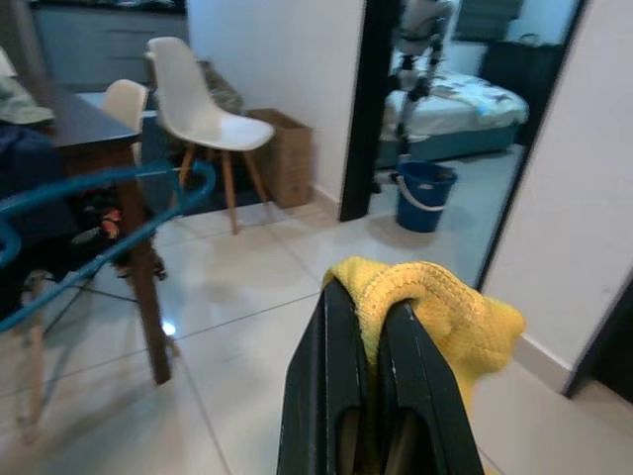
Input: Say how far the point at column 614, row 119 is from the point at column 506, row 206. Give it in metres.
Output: 0.302 metres
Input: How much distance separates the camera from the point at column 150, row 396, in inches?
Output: 37.2 inches
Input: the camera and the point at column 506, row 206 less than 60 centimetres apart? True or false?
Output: false
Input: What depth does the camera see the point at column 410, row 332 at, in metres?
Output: 0.080 metres
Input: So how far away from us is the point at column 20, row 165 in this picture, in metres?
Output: 0.569 metres
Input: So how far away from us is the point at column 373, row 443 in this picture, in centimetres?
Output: 7.6 centimetres
